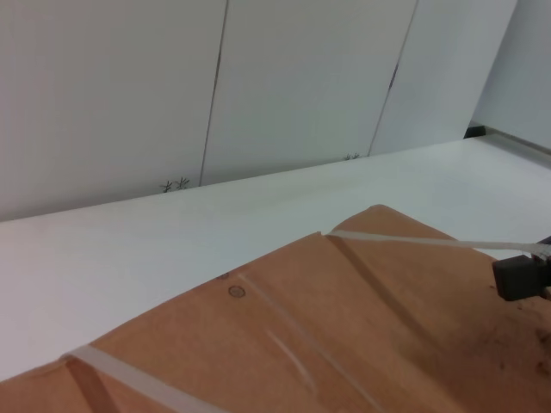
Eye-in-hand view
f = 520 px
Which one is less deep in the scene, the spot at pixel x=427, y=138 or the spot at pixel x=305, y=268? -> the spot at pixel x=305, y=268
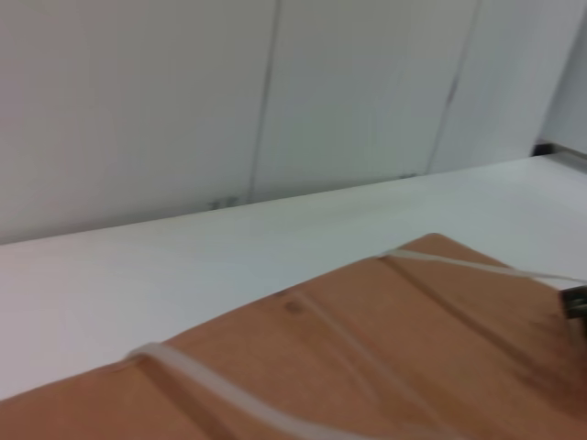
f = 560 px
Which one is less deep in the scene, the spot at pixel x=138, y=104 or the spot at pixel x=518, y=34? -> the spot at pixel x=138, y=104
